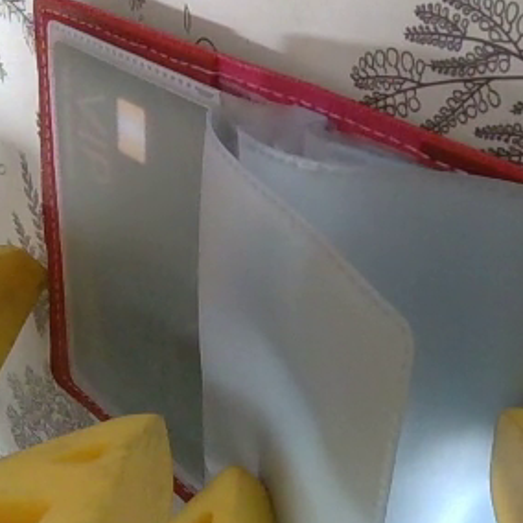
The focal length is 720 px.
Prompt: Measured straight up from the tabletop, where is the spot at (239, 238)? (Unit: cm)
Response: 1.6

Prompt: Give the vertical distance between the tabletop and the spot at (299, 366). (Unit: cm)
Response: 1.5

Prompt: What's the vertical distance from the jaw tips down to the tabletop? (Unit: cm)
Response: 2.2

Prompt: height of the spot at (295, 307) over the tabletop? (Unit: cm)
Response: 1.6

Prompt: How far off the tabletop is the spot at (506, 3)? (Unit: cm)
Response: 0.0

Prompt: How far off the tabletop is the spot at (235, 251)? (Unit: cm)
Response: 1.5

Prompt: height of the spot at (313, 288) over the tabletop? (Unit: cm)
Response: 1.6

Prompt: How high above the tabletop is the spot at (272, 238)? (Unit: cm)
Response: 1.6

